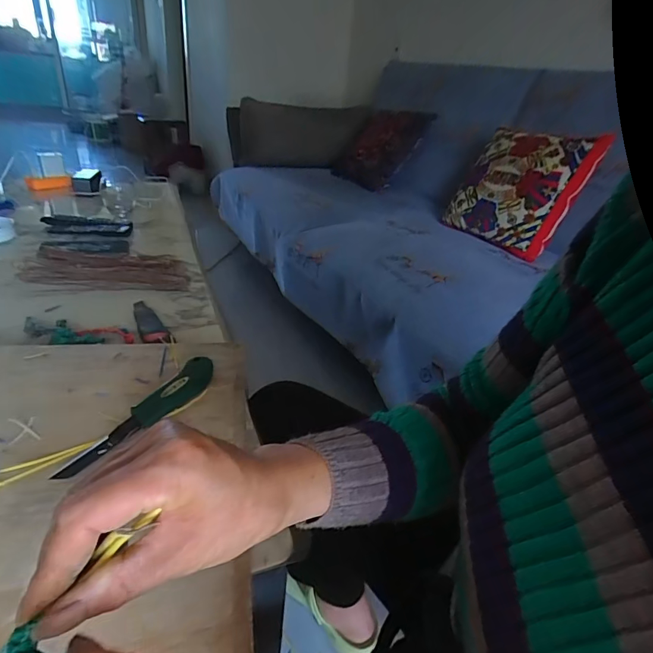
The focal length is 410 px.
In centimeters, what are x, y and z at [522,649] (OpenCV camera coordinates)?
(8.4, 13.9, 17.8)

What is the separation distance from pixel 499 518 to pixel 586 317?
119 millimetres

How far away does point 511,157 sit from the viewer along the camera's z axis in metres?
1.25

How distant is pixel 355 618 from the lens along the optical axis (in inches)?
25.54

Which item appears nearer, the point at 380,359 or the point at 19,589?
the point at 19,589

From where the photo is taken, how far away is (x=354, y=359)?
3.846 feet

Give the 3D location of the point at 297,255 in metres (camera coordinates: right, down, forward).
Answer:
(-0.088, -0.217, 1.265)

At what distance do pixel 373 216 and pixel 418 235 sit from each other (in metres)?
0.20

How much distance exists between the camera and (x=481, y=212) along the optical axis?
1275 mm

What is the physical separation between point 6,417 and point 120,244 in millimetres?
584

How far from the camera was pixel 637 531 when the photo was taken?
0.547 feet

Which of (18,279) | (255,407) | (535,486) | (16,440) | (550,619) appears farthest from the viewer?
(18,279)

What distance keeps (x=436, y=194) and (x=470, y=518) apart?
1.45 m

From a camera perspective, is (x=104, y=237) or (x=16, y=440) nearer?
(x=16, y=440)

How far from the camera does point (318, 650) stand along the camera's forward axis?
686mm

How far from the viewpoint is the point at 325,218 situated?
1357 mm

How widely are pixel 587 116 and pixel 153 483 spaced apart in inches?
59.67

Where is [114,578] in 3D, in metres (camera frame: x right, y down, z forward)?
(-0.083, 0.099, 0.162)

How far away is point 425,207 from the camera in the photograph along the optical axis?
4.888ft

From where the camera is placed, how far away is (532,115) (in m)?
1.33

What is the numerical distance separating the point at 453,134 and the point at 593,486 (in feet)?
5.29

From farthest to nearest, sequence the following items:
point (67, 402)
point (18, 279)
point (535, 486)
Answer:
point (18, 279)
point (67, 402)
point (535, 486)
